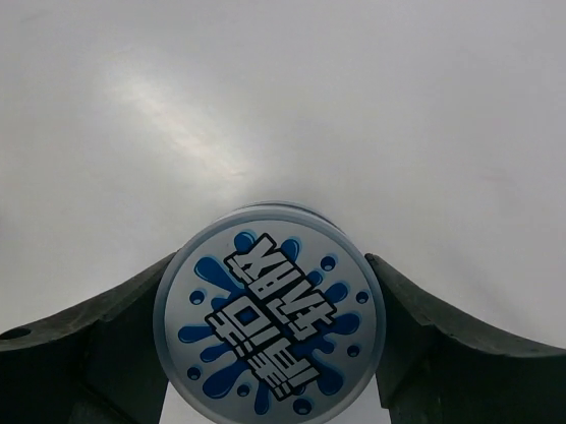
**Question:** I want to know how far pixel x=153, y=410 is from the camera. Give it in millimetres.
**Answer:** 111 millimetres

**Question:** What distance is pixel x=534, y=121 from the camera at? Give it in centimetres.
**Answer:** 23.2 centimetres

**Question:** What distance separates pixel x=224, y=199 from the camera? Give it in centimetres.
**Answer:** 21.7 centimetres

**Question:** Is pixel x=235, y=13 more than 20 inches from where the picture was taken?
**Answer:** No

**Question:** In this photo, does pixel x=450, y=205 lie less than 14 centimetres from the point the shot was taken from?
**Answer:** No

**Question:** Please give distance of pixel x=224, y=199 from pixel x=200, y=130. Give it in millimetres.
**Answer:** 39 millimetres

